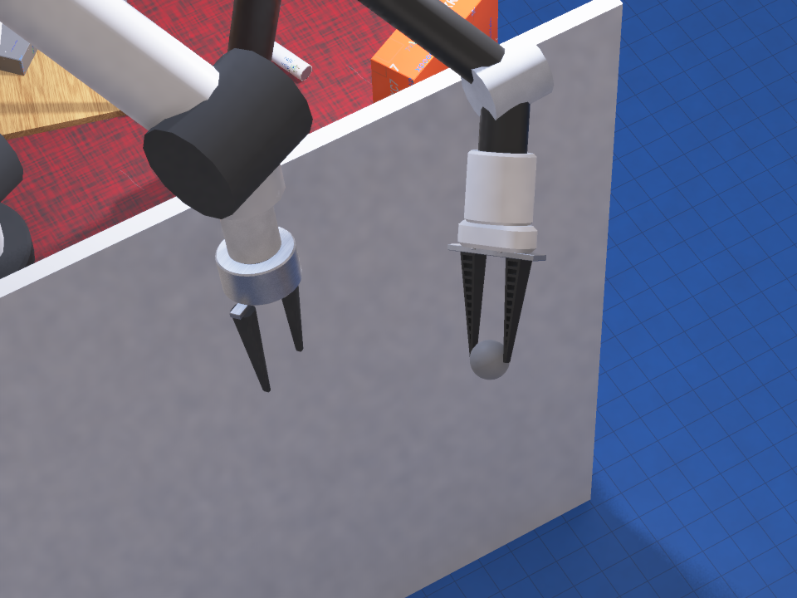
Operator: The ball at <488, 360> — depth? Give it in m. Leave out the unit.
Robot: 2.6
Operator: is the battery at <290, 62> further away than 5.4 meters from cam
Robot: Nope
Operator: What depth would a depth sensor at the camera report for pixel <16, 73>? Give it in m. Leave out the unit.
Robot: 3.1
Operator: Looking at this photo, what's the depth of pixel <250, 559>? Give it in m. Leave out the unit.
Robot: 3.3
